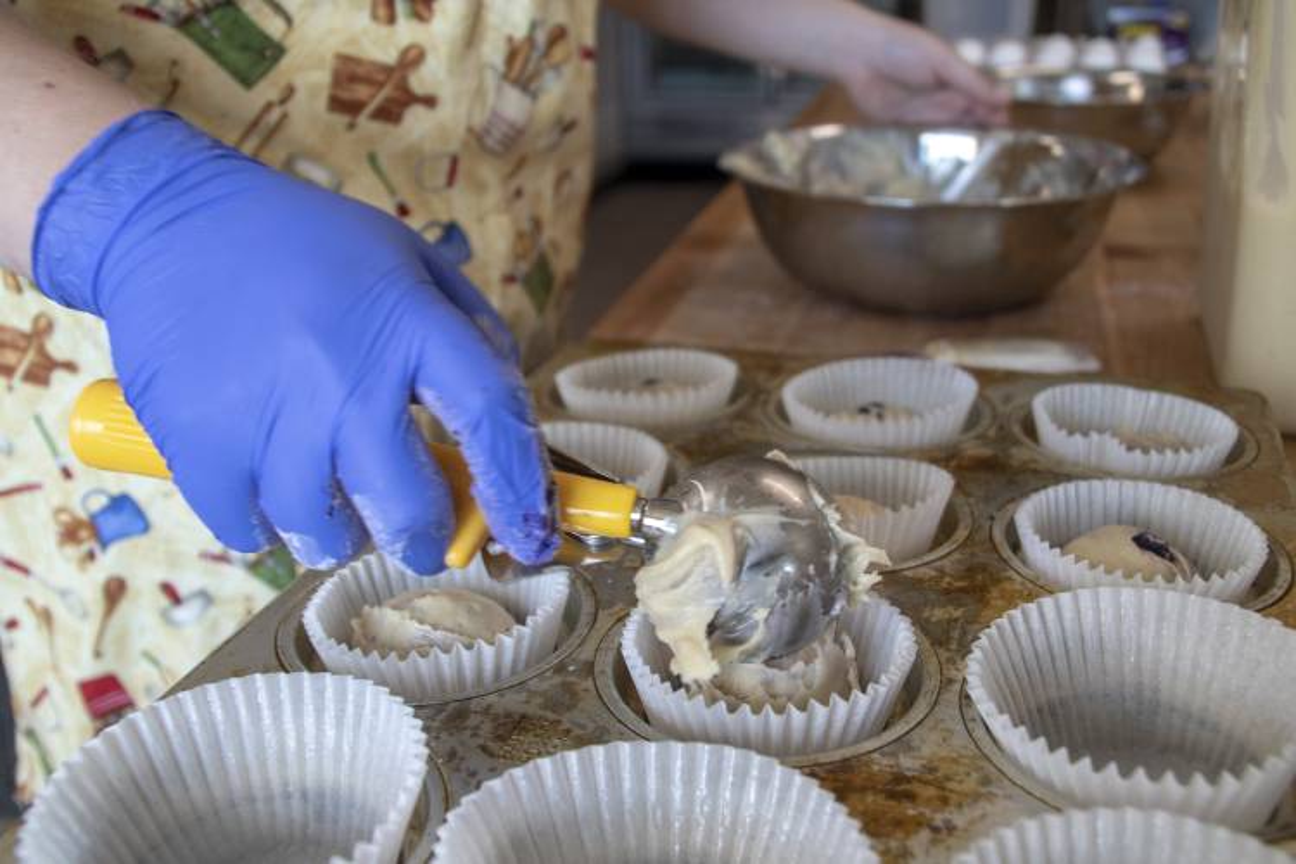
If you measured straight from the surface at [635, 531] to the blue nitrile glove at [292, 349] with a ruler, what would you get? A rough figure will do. About 4 inches, straight-line.
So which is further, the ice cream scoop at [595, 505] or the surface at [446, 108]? The surface at [446, 108], I'd say.
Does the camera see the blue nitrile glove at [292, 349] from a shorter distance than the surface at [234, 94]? Yes
